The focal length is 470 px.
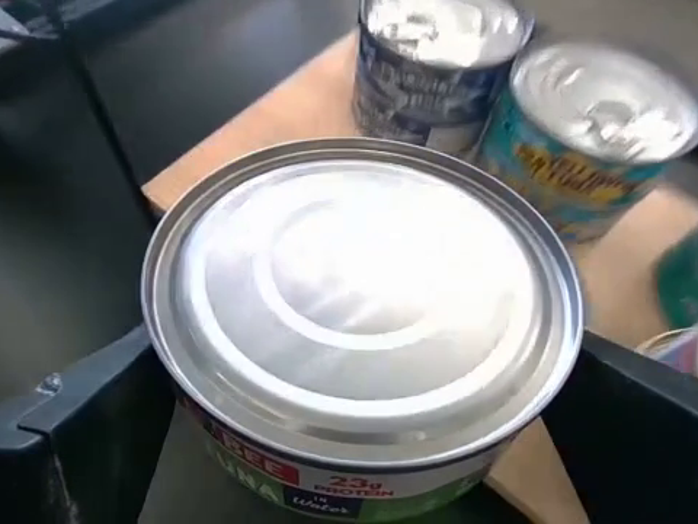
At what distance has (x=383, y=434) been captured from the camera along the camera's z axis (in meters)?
0.078

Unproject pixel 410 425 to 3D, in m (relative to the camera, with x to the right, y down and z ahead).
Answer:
(0.010, 0.027, 0.079)

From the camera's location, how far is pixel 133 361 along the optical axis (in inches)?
3.08

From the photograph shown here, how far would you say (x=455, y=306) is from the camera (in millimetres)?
92

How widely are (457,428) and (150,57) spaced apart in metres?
0.417

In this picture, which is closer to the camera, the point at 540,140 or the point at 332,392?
the point at 332,392

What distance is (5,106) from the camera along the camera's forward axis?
0.342 m

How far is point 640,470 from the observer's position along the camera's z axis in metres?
0.075

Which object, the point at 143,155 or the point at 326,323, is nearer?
the point at 326,323

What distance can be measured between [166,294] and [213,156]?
0.644 ft

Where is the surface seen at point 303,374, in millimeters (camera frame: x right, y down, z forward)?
(-8, 20, 83)

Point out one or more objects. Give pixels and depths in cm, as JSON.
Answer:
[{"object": "silver-topped can", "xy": [361, 316], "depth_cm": 8.9}]

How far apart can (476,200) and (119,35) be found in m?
0.421

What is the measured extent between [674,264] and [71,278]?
32.8 cm

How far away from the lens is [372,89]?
253mm

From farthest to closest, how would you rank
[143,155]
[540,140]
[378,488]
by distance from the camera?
[143,155]
[540,140]
[378,488]

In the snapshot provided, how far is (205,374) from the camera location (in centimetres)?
8.1

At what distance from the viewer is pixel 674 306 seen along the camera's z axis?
230 millimetres
